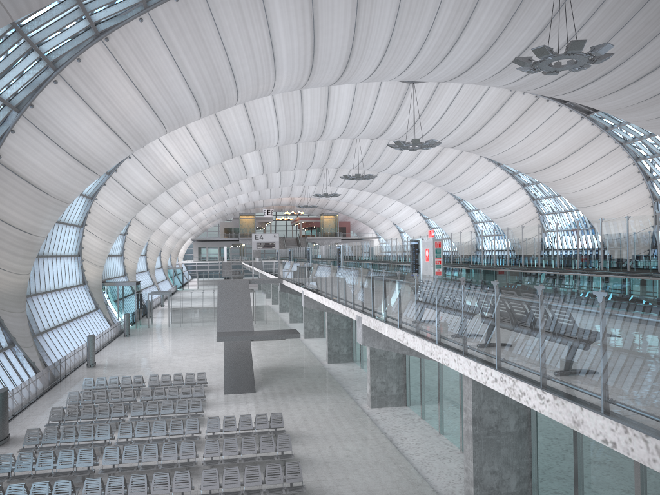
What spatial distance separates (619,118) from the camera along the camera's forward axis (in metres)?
44.4

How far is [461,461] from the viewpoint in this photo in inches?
695

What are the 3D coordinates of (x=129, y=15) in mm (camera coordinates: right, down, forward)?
(-7934, -9182, 22588)

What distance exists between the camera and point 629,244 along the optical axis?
531 inches

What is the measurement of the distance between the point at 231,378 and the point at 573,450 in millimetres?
18147

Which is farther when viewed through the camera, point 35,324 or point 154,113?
point 35,324

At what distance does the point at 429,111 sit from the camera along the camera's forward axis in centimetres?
4682

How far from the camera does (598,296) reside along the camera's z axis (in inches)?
194

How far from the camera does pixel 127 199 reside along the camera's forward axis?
146 ft

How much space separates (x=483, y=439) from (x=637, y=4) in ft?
79.2

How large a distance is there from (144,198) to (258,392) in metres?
25.2

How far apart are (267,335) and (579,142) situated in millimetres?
36184

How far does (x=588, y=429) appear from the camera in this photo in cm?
511

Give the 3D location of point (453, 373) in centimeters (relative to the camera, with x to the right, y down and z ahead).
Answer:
(415, 424, 1921)

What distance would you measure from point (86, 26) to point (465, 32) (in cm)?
1785

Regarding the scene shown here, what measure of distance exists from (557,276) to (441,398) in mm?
8165

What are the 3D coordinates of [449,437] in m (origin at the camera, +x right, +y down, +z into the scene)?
(4.10, 6.51, 19.61)

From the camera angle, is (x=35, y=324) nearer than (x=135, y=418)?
No

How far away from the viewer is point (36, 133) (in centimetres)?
2457

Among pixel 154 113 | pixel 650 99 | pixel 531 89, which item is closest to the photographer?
pixel 154 113

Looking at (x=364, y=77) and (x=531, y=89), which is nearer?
(x=364, y=77)

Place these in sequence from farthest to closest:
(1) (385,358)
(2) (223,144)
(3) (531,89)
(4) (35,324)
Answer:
(2) (223,144) → (3) (531,89) → (4) (35,324) → (1) (385,358)

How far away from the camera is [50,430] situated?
18.6m
